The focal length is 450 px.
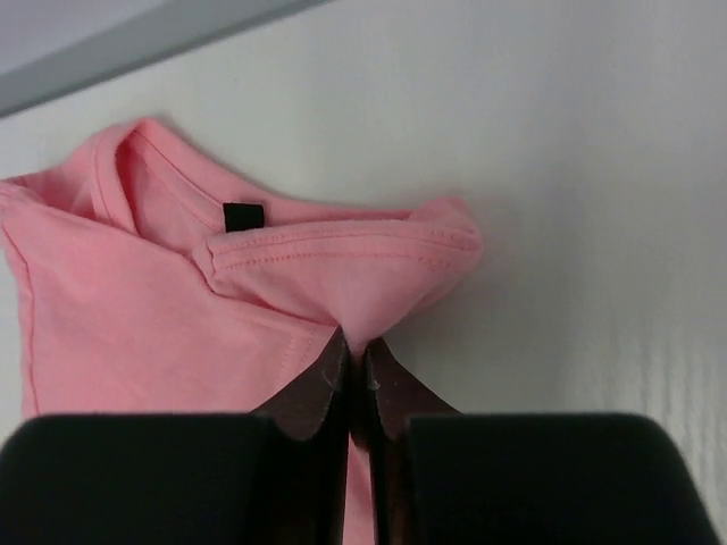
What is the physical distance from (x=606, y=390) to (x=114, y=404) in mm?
204

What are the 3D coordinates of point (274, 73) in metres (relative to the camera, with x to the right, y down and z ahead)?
(-0.033, -0.076, 0.168)

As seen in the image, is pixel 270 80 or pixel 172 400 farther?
pixel 172 400

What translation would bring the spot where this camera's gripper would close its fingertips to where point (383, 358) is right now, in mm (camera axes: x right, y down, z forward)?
(7, 0, -38)

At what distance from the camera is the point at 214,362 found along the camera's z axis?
0.591ft

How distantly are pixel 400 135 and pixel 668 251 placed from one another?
0.08 m

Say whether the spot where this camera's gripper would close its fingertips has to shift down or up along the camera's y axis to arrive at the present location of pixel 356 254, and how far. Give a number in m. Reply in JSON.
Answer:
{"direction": "up", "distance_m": 0.027}

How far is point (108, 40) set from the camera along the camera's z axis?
20.8 centimetres

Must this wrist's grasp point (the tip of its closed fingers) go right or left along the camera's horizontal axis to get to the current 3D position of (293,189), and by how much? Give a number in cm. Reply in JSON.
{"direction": "left", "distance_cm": 2.3}

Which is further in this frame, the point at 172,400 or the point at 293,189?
the point at 172,400

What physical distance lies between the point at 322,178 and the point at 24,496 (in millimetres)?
138

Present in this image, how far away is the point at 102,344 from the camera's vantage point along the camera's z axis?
0.21 meters

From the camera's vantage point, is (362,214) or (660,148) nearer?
(660,148)

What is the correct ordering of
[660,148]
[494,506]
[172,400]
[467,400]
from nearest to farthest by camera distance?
1. [494,506]
2. [660,148]
3. [467,400]
4. [172,400]

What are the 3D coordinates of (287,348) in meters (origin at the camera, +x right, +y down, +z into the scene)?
(-0.027, 0.028, 0.166)

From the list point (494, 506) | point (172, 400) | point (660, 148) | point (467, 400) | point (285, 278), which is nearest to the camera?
point (494, 506)

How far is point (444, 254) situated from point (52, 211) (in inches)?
7.21

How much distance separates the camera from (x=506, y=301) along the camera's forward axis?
0.437 ft

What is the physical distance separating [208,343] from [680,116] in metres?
0.17

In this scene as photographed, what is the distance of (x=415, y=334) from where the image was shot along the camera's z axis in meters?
0.15

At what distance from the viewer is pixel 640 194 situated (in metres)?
0.12

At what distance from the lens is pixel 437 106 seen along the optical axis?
0.14 meters

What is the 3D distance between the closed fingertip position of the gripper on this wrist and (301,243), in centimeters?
3.8

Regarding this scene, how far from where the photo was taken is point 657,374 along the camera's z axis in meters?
0.12

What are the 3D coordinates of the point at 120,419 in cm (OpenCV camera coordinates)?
(-1.9, 1.1, 3.4)

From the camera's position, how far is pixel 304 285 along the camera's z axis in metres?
0.16

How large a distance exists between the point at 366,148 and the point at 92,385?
17.3 centimetres
